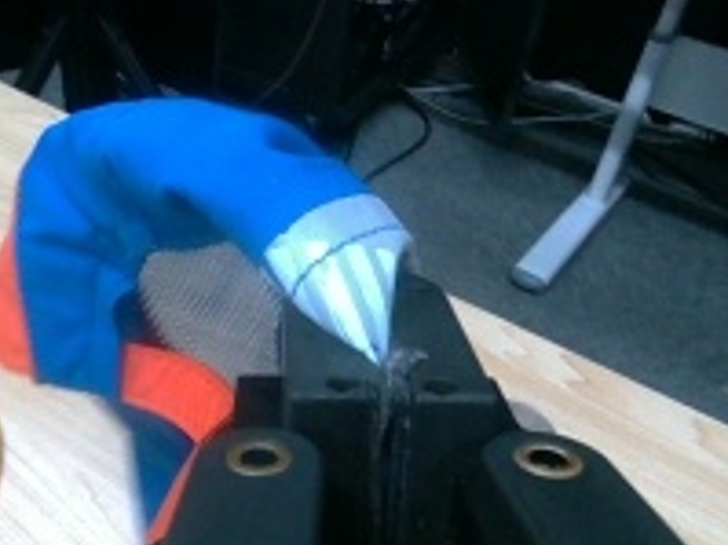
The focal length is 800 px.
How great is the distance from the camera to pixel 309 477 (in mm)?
69

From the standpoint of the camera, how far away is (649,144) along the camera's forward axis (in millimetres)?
2033

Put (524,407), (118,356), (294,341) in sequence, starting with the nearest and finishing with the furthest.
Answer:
(294,341), (118,356), (524,407)

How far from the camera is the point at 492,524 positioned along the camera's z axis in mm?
70

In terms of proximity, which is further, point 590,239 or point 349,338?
point 590,239

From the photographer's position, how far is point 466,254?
5.260 ft

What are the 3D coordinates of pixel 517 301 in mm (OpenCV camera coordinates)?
(278, 56, 1511)

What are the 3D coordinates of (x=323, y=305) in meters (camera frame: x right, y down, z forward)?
(-0.005, 0.004, 0.099)

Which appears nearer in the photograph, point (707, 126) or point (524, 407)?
point (524, 407)

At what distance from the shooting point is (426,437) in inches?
3.17

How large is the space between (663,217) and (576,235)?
11.93 inches

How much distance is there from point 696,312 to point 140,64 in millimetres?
1194

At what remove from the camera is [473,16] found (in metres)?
1.941

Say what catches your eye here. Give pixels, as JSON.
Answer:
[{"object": "cap", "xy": [181, 254]}]

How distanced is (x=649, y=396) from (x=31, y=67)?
4.528 feet

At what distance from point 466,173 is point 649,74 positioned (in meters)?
0.432

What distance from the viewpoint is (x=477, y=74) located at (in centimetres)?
191.8

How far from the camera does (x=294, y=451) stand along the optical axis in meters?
0.073
